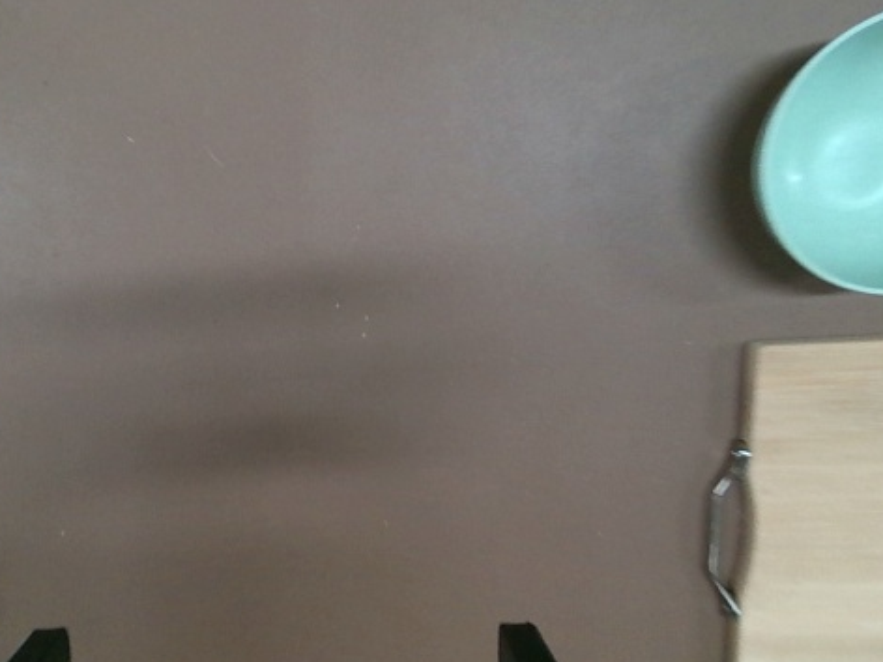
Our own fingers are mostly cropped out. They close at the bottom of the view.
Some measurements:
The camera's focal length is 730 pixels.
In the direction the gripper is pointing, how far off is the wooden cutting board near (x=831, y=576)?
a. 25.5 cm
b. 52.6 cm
a
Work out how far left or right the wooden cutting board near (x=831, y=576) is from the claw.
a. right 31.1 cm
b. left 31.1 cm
a
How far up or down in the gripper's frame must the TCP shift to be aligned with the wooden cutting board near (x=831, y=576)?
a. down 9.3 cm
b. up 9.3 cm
a
